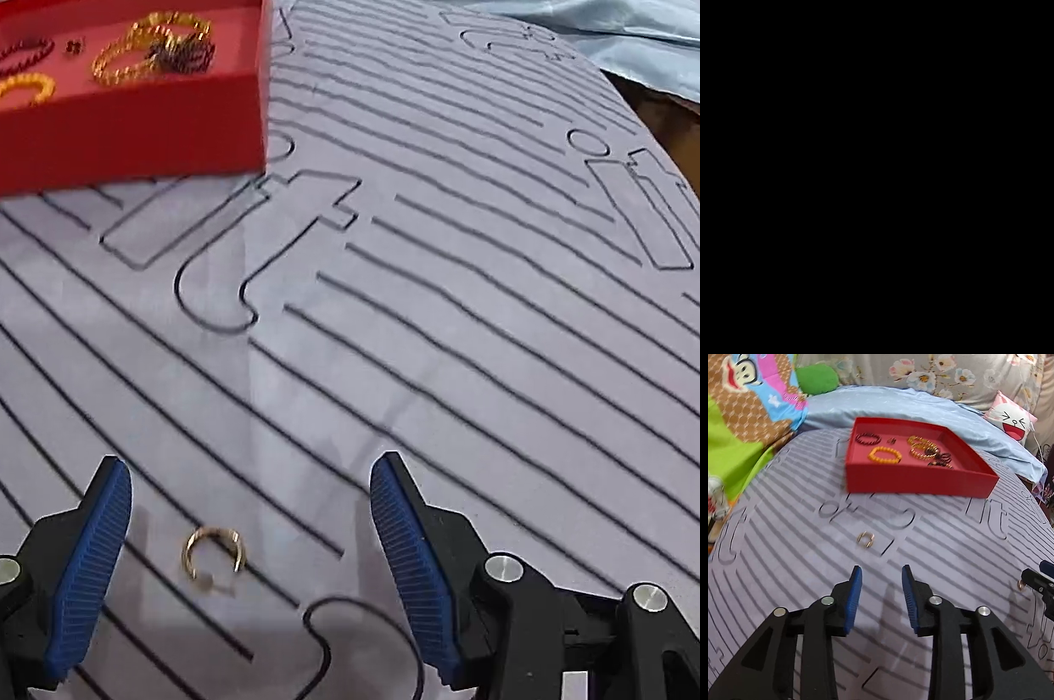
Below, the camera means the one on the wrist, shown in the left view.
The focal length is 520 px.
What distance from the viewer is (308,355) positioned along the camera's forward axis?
0.563ft

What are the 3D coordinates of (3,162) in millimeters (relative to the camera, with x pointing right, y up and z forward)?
(-155, 87, 191)

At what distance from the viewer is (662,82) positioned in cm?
44.8

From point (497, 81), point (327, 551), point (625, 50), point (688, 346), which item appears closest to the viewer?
point (327, 551)

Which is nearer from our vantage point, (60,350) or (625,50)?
(60,350)

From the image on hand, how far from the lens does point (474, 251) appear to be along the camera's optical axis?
0.659 ft

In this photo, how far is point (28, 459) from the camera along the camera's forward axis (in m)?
0.143

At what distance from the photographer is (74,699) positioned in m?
0.104

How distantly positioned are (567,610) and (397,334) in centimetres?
11.4

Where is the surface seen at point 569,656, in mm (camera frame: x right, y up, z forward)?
(38, -49, 70)

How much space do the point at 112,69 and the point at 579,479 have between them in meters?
0.348

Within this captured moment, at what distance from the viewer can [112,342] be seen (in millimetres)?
170

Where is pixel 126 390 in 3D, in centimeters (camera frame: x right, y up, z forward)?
(-7.2, -1.4, 16.0)

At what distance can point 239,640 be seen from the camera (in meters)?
0.121

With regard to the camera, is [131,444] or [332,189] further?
[332,189]

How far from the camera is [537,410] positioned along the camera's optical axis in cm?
16.4

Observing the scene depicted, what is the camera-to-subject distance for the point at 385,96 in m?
0.267

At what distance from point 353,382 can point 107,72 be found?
28.0cm

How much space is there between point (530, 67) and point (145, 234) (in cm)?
28.2

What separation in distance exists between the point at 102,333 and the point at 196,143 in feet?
0.298

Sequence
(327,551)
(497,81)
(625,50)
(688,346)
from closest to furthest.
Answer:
1. (327,551)
2. (688,346)
3. (497,81)
4. (625,50)

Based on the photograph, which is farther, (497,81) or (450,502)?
(497,81)

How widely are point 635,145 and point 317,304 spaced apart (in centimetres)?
22.8
